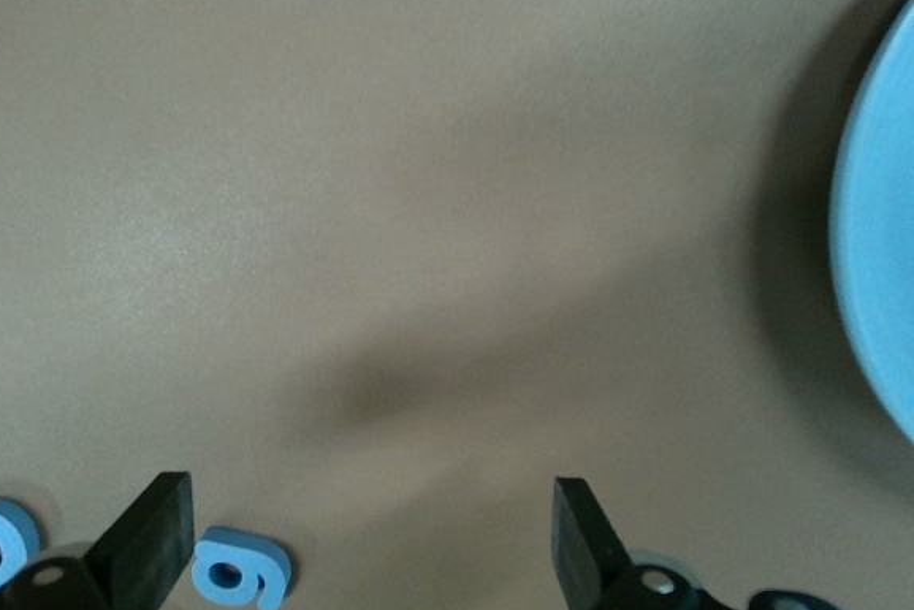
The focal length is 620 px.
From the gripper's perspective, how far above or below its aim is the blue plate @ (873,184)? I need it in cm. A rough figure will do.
up 9 cm
